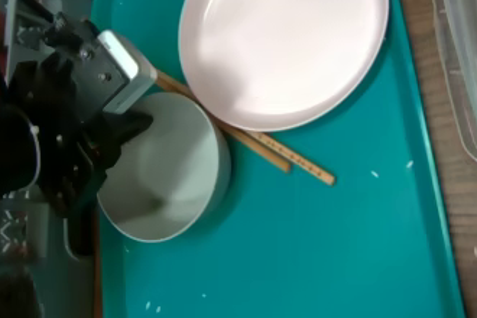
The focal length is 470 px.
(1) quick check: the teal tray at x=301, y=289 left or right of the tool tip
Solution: Right.
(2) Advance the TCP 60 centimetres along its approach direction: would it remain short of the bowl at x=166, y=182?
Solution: No.
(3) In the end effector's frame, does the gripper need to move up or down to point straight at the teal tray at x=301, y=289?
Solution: Down.
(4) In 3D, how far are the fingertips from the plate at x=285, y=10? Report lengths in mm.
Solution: 331 millimetres.
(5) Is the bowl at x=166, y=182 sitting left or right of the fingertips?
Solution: Left.
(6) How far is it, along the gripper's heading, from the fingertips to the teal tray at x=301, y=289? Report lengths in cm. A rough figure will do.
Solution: 20 centimetres.
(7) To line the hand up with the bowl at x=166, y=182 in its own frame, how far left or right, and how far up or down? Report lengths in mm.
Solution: Left by 86 millimetres, then down by 156 millimetres.
